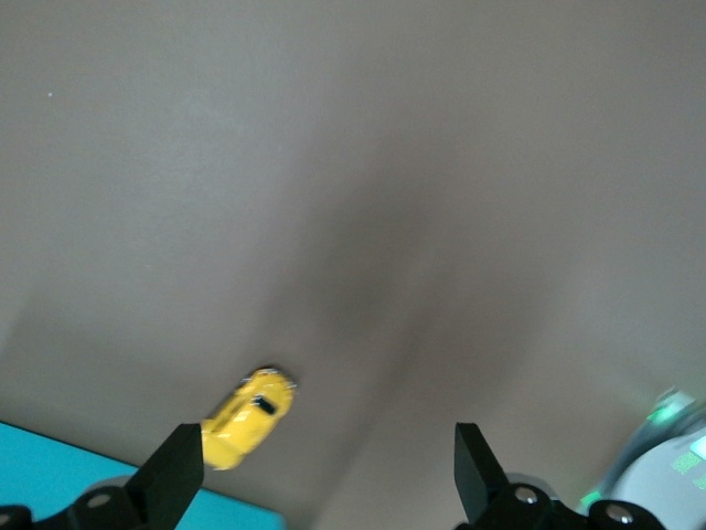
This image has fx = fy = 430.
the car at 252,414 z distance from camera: 38 centimetres
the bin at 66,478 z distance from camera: 34 centimetres
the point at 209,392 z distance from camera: 39 centimetres
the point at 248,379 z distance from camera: 40 centimetres
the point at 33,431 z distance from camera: 37 centimetres
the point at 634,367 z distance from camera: 48 centimetres
